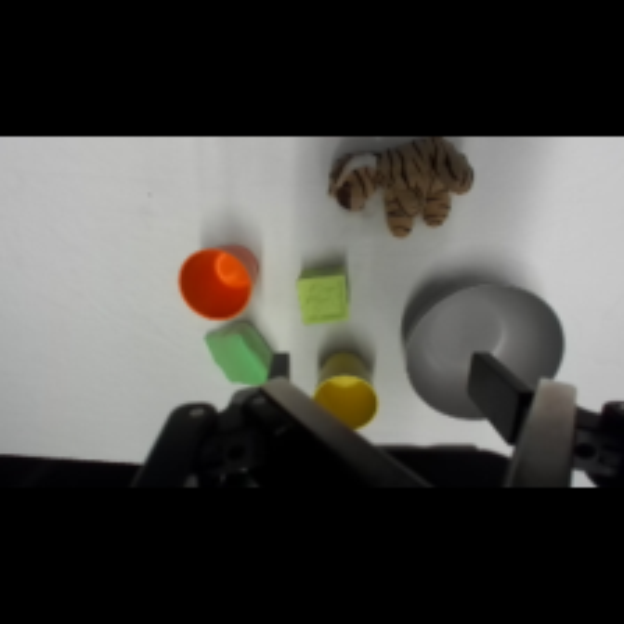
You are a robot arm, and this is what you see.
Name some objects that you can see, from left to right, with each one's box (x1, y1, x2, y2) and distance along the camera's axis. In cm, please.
1. orange cup: [178, 245, 259, 320]; 43.4 cm
2. green block: [206, 323, 273, 384]; 43.0 cm
3. green block: [298, 267, 348, 326]; 39.5 cm
4. yellow cup: [315, 354, 379, 429]; 48.5 cm
5. tiger plush toy: [329, 136, 474, 237]; 35.2 cm
6. gray bowl: [404, 284, 566, 421]; 43.9 cm

